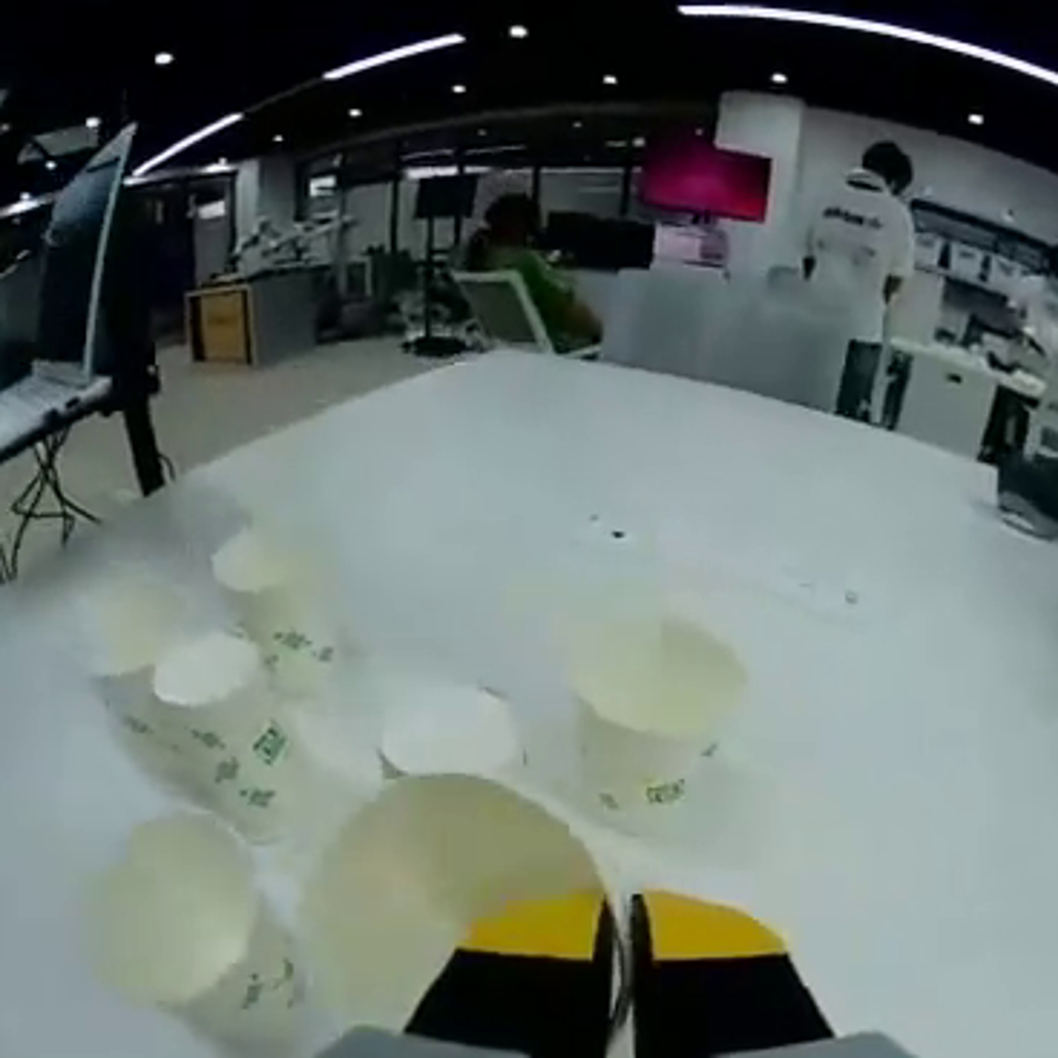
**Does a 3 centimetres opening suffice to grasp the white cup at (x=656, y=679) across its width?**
No

